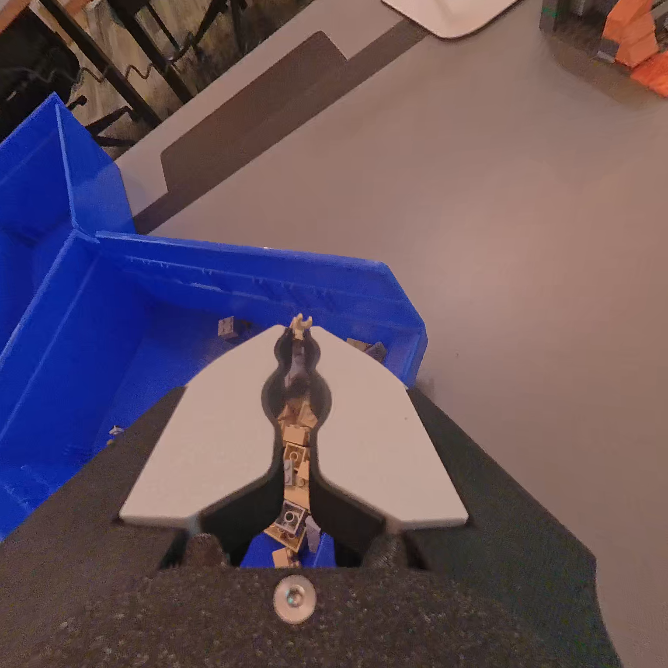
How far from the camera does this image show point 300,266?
196mm

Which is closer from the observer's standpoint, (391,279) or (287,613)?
(287,613)

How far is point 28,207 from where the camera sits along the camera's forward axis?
0.484 meters

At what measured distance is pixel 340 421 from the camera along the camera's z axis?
0.084 meters

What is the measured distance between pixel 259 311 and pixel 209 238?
0.155 metres

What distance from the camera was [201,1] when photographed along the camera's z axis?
7.778 ft

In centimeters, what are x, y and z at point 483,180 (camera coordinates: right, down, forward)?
(11.1, -11.6, 29.2)

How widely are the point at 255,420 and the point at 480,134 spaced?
1.053 feet

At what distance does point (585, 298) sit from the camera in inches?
9.23

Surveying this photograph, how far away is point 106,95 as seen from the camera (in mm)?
2421

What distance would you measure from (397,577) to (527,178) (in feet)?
0.992

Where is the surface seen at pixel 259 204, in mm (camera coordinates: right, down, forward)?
(-82, -133, 372)

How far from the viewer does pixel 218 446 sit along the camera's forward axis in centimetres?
7.3

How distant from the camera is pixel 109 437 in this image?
318 mm

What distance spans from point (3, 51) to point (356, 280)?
177.4cm

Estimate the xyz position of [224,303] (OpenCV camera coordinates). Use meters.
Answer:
(-0.096, -0.025, 0.295)

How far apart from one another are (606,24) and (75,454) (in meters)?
0.546

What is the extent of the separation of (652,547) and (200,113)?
0.606m

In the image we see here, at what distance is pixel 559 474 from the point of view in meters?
0.202
